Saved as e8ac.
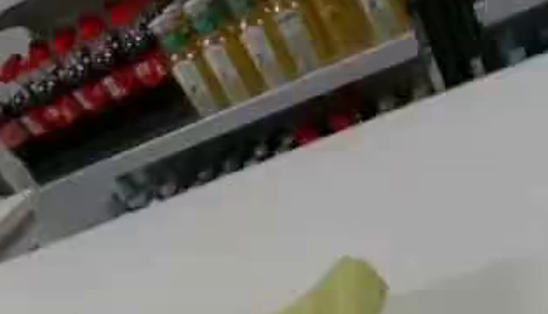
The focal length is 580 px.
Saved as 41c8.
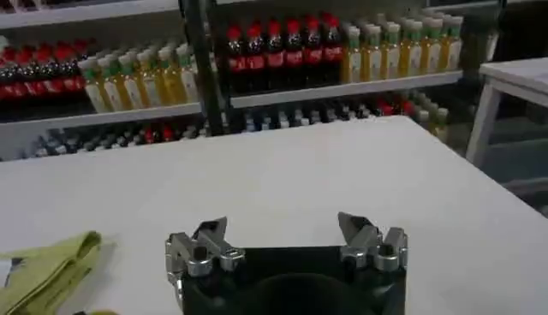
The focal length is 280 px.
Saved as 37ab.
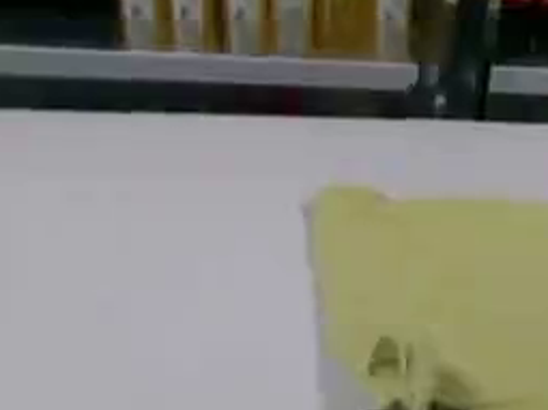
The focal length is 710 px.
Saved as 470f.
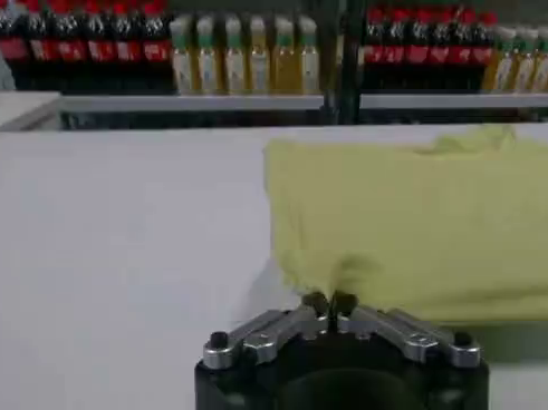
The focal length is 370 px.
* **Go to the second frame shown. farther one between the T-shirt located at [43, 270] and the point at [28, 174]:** the point at [28, 174]
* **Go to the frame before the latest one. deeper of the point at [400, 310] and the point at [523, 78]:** the point at [523, 78]
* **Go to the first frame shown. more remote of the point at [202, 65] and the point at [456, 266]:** the point at [202, 65]
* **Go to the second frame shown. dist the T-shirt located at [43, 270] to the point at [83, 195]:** 185 millimeters
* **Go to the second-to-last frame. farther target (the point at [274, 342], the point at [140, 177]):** the point at [140, 177]
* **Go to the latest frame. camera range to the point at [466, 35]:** 1059 millimeters
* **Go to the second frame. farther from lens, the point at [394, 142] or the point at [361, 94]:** the point at [361, 94]
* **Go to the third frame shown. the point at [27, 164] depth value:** 473 millimeters
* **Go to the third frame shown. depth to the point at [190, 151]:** 501 millimeters
